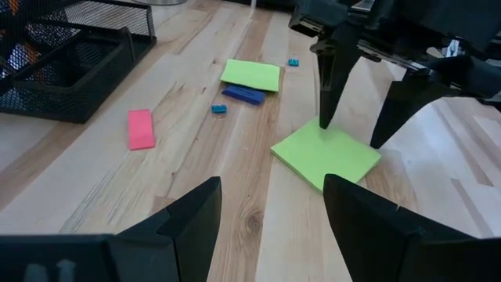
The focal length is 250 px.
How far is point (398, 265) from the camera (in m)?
0.061
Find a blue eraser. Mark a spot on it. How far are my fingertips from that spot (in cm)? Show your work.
Where the fingertips would meet: pixel (275, 187), depth: about 11.0 cm
Blue eraser: pixel (243, 93), depth: about 30.1 cm
Forward = object depth - fingertip depth = 30.1 - 11.0 = 19.1 cm
Right of the fingertips: about -2.1 cm
Down from the fingertips: about -7.8 cm
Straight-line distance = sqrt(forward^2 + right^2 + down^2) = sqrt(19.1^2 + (-2.1)^2 + (-7.8)^2) = 20.7 cm
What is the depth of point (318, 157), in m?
0.236
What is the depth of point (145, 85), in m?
0.299
